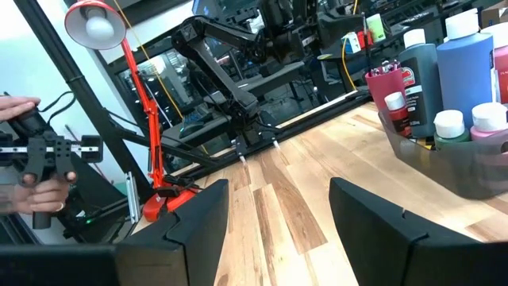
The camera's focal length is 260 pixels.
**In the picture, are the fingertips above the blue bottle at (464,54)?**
No.

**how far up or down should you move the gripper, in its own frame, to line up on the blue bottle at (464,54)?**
1.9 inches up.

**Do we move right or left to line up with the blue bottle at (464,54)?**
Right.

